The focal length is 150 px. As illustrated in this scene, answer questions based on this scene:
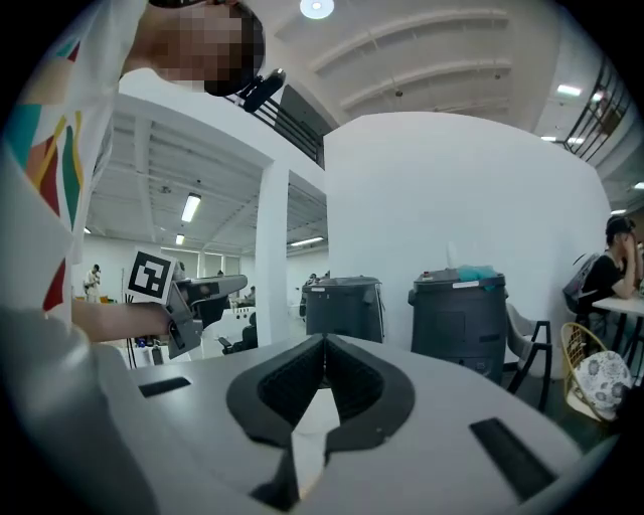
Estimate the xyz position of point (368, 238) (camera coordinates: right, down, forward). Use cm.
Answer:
(54.9, -24.4, 186.3)

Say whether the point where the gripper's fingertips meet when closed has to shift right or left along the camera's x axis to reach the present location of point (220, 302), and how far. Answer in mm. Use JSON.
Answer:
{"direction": "left", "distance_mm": 185}

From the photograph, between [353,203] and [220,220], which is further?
[220,220]

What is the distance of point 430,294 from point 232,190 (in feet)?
10.186

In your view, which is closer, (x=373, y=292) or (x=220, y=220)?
(x=373, y=292)

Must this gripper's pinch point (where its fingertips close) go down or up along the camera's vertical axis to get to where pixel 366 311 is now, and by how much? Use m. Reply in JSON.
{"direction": "down", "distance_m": 0.334}

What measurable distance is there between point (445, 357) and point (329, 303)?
828mm

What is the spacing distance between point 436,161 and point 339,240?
162.3 centimetres

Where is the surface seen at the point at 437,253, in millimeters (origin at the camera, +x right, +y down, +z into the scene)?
(1181, -45, 1395)

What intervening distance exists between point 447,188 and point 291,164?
6.166ft

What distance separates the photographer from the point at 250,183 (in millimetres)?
2272

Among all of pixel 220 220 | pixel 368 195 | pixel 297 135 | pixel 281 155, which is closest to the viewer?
pixel 281 155

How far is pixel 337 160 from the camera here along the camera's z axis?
229.3cm

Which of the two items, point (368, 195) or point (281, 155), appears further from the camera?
point (368, 195)

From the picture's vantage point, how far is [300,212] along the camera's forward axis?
3.559 meters

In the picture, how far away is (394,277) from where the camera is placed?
164.4 centimetres

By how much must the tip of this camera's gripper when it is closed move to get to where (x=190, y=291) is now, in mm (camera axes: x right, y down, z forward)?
(-201, -2, 81)

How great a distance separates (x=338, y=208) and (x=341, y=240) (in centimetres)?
49.7

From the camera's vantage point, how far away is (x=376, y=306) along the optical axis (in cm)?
116.4

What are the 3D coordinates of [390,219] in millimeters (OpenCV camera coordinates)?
(790, -463, 1716)

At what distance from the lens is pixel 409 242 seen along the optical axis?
1.577 m

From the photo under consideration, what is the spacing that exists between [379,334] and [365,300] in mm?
374

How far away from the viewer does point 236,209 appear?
3.142 m

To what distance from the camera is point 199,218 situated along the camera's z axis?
3.216 metres

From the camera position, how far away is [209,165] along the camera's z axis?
1.667m

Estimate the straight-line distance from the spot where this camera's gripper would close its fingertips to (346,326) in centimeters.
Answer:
102.1

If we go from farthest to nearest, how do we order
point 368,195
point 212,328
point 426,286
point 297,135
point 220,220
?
point 220,220, point 212,328, point 297,135, point 368,195, point 426,286
